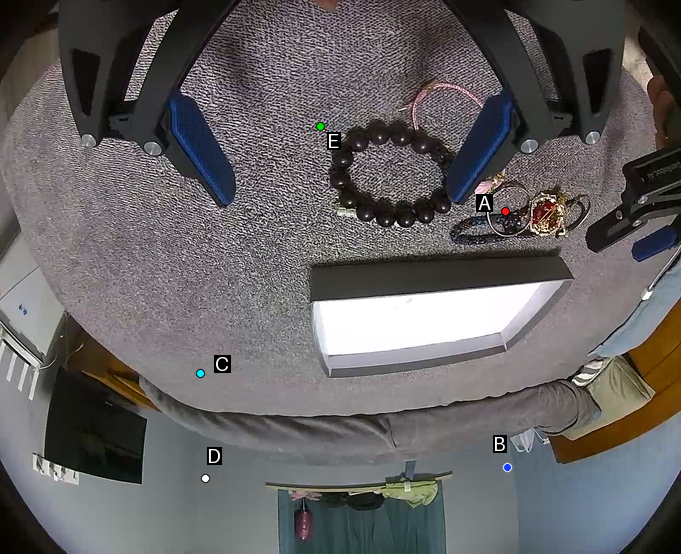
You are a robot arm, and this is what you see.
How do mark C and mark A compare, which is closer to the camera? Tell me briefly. That's mark A.
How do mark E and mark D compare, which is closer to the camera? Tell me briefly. I'd say mark E.
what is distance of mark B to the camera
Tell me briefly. Depth: 1.603 metres.
